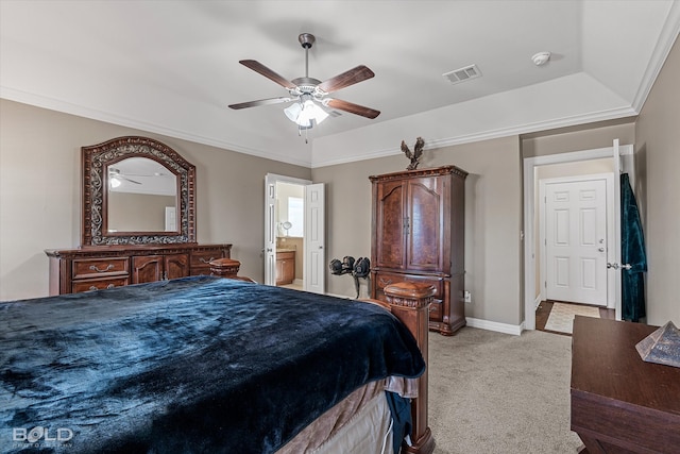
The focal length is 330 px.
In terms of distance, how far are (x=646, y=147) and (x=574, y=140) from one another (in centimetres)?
100

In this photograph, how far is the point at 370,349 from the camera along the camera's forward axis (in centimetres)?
133

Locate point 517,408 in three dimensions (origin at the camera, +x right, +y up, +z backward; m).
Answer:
(1.25, -1.27, -2.29)

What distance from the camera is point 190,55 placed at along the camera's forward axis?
10.2 feet

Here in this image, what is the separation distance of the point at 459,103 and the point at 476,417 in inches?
140

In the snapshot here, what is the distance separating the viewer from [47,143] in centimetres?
319

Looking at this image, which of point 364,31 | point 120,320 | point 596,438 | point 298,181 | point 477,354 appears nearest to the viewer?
point 596,438

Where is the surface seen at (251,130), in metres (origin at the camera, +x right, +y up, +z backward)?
(-1.31, 1.43, -4.84)

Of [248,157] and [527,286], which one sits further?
[248,157]

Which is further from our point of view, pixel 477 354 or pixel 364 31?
pixel 477 354

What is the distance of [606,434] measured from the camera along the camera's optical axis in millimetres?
941

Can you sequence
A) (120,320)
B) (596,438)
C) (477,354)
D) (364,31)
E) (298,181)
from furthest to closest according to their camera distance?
1. (298,181)
2. (477,354)
3. (364,31)
4. (120,320)
5. (596,438)

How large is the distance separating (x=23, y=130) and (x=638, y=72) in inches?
214

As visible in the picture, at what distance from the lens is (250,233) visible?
492 cm

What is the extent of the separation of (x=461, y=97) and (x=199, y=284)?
365cm

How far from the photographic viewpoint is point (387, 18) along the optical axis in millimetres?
2551

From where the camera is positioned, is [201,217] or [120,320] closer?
[120,320]

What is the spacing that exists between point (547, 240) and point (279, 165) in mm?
4898

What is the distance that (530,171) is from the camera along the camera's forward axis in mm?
4168

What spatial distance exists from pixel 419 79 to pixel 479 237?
2.10 metres

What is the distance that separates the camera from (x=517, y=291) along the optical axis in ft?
12.8

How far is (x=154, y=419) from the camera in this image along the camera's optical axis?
0.71 meters

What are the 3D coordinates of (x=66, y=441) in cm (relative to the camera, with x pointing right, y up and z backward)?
(-52, -41, -62)
